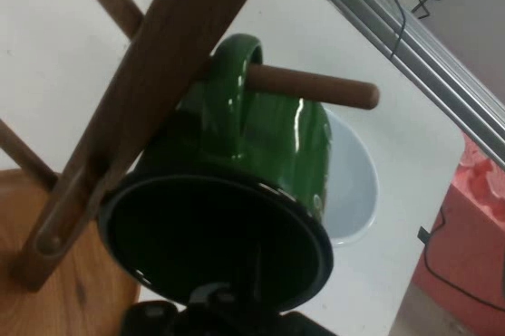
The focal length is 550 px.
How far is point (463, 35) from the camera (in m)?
1.05
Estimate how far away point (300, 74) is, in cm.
18.8
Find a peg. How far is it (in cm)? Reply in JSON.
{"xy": [314, 85], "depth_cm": 18.5}
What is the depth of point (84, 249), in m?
0.41
